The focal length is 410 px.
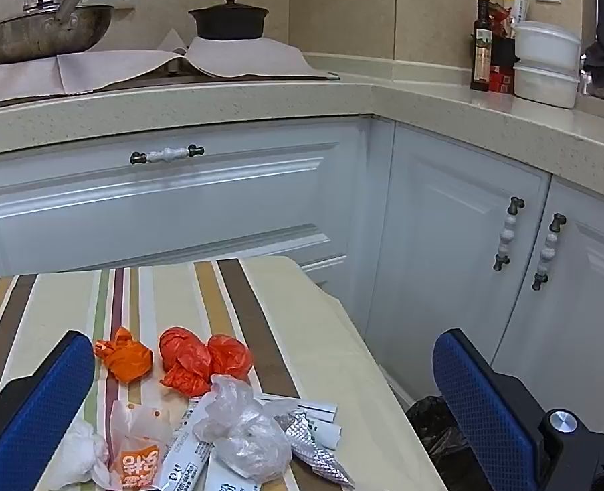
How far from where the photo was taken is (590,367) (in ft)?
1.578

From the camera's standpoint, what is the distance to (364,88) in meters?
0.739

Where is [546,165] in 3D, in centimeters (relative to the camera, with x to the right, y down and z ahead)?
(33.2, -10.1, 47.9)

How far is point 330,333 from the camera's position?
0.432 m

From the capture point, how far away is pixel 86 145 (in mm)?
543

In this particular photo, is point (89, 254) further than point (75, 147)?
Yes

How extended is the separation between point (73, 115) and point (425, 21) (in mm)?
797

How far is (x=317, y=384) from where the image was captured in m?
0.366

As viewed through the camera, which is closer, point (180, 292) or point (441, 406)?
point (180, 292)

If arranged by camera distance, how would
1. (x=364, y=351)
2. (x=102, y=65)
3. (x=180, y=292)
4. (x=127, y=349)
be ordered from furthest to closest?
1. (x=102, y=65)
2. (x=180, y=292)
3. (x=364, y=351)
4. (x=127, y=349)

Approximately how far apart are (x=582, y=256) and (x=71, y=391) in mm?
595

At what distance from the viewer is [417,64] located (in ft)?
2.896

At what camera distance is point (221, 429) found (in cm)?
26.5

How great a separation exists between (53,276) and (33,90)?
1.080 ft

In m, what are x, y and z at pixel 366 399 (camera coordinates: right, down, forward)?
(0.059, 0.137, 0.349)

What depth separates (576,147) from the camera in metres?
0.429

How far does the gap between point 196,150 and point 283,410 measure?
45.0 centimetres

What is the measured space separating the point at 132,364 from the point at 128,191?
0.365 metres

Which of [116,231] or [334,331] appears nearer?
[334,331]

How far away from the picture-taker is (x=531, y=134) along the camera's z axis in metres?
0.486

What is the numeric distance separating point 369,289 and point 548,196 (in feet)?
1.652

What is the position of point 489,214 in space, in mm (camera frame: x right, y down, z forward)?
(300, -46, 612)

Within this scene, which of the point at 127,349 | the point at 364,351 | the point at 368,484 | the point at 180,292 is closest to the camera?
the point at 368,484
